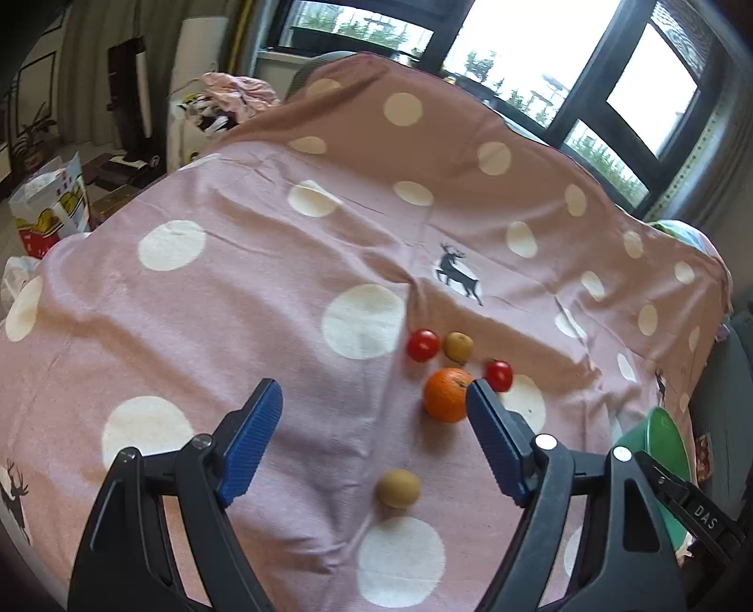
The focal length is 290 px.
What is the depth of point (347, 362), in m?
0.193
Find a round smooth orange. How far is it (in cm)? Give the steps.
Location: (445, 387)
Edge pixels: (441, 421), (451, 367)
Size in pixels = √((451 - 441)² + (421 - 367)²) = 55 px
Physical size ≈ 4.0 cm
Distance from the camera = focal length × physical size / size in pixels = 290 × 4.0 / 55 = 21.1 cm
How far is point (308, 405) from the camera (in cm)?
16.9
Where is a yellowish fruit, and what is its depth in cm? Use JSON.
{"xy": [398, 489], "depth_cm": 14.7}
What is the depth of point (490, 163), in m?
0.442
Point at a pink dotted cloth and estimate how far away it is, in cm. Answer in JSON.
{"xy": [288, 258], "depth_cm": 25.1}
